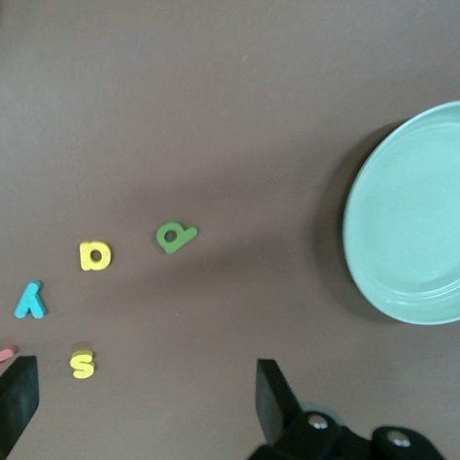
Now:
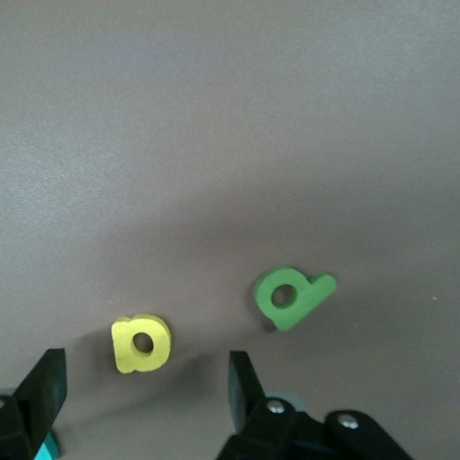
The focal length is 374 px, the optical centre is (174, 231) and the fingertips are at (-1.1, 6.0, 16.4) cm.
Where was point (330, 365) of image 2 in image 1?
[191, 273]
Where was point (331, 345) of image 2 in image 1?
[193, 262]
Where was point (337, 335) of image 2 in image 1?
[196, 258]
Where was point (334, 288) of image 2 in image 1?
[196, 233]
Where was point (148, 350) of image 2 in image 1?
[98, 259]
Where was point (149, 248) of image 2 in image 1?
[102, 206]
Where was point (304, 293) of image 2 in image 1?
[180, 236]
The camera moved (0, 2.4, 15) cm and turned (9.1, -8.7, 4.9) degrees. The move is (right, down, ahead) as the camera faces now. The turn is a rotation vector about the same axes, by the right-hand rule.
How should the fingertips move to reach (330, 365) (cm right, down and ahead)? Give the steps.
Same point in image 1: (191, 273)
Lens distortion: small
Corrected for the turn = (191, 273) rotated by (-9.1, 8.7, -4.9) degrees = (257, 332)
Parallax in x = 257 - 330 = -73 px
Pixels from centre = 257 - 174 = 83 px
Depth = (focal length * move right - pixels from centre * move ahead) / parallax = (374 * 0 - 83 * 15) / (-73) = (0 - 1245) / (-73) = -1245 / (-73) = 17.1 cm
Right of the camera = (x - centre x) * depth / focal length = (330 - 174) * 17.1 / 374 = 7.1 cm
Down from the camera = (y - centre y) * depth / focal length = (365 - 231) * 17.1 / 374 = 6.1 cm
Offset = (right, down, depth) - fingertips = (7.1, 6.1, 17.1) - (-1.1, 6.0, 16.4) = (8.2, 0.1, 0.7) cm
Would the fingertips close on that exact spot? no
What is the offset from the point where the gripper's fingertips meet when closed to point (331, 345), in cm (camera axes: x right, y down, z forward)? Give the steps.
Same point in image 1: (193, 262)
Lens distortion: small
Corrected for the turn = (193, 262) rotated by (-9.1, 8.7, -4.9) degrees = (258, 320)
Parallax in x = 258 - 331 = -73 px
Pixels from centre = 258 - 174 = 84 px
Depth = (focal length * move right - pixels from centre * move ahead) / parallax = (374 * 0 - 84 * 15) / (-73) = (0 - 1260) / (-73) = -1260 / (-73) = 17.3 cm
Right of the camera = (x - centre x) * depth / focal length = (331 - 174) * 17.3 / 374 = 7.3 cm
Down from the camera = (y - centre y) * depth / focal length = (345 - 231) * 17.3 / 374 = 5.3 cm
Offset = (right, down, depth) - fingertips = (7.3, 5.3, 17.3) - (-1.1, 6.0, 16.4) = (8.4, -0.7, 0.9) cm
Would the fingertips close on that exact spot? no
